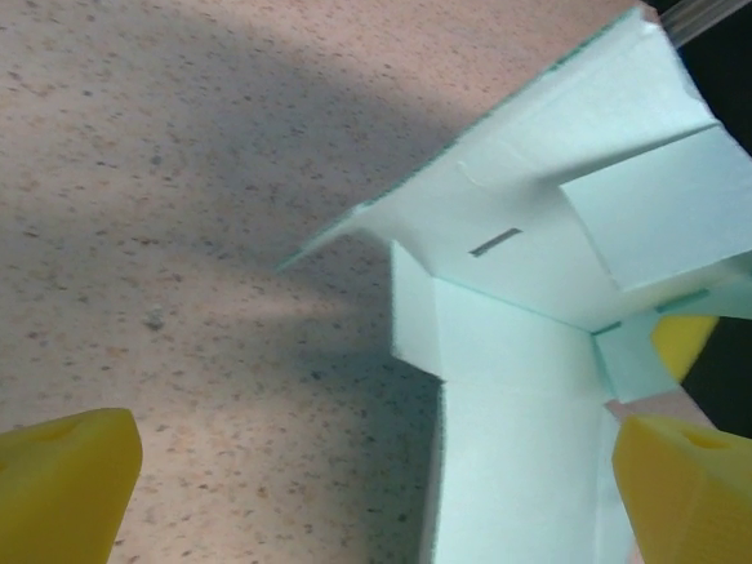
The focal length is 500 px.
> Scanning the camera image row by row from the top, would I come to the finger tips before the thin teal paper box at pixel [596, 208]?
Nope
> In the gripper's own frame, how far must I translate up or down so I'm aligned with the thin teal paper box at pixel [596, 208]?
Up: 2.2 centimetres
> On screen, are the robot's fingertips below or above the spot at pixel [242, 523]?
Above
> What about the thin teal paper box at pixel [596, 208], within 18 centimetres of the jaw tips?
Yep
